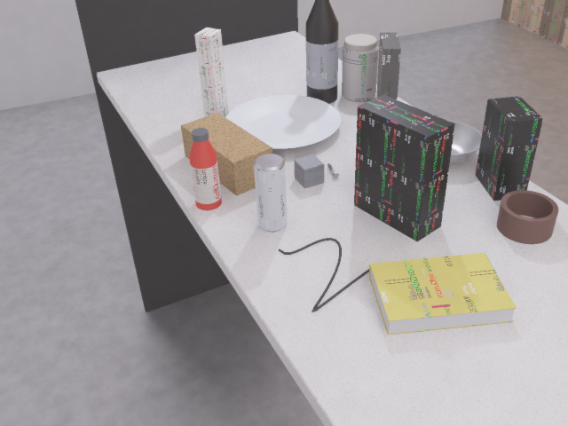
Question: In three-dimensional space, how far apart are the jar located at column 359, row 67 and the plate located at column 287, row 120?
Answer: roughly 0.21 metres

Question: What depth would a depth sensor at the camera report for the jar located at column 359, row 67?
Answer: Close to 1.48 metres.

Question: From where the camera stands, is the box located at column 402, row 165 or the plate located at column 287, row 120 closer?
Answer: Closer: the box

